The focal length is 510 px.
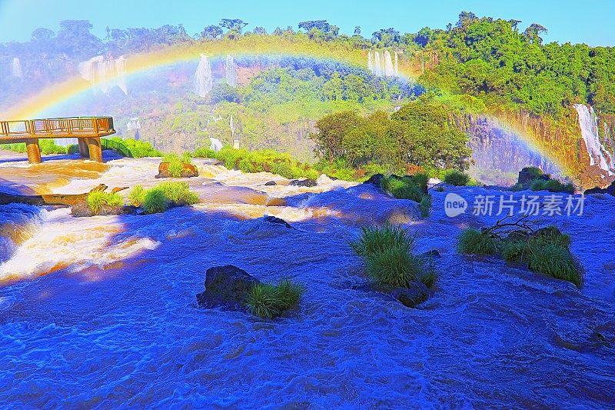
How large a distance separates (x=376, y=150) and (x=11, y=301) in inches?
1228

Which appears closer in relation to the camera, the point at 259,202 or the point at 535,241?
the point at 535,241

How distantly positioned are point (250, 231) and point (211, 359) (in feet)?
17.1

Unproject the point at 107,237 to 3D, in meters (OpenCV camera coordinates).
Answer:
(-3.80, 0.61, 9.77)

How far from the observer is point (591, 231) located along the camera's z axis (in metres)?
10.4

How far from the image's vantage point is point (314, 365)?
461cm

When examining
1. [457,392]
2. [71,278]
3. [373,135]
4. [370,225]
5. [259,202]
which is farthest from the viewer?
[373,135]

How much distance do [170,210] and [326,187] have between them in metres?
6.33

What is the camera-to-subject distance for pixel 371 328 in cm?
534

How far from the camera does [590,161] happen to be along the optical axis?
62.2 meters

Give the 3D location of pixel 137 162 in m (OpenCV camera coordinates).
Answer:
(-7.75, -1.92, 23.42)

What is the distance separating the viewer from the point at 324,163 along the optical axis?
38312mm

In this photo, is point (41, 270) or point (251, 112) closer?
point (41, 270)

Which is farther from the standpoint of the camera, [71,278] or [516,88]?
[516,88]

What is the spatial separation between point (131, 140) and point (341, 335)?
28555mm

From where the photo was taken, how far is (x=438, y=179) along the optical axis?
27.3 m

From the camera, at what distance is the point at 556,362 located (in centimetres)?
454

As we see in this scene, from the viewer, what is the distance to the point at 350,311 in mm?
5801

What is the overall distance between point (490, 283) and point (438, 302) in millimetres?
1056

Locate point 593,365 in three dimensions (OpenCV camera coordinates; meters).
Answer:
(2.49, 1.40, 4.48)

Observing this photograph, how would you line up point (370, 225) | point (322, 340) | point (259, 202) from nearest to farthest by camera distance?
point (322, 340), point (370, 225), point (259, 202)

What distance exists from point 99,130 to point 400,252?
18880mm

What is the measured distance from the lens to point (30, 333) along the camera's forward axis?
557 cm
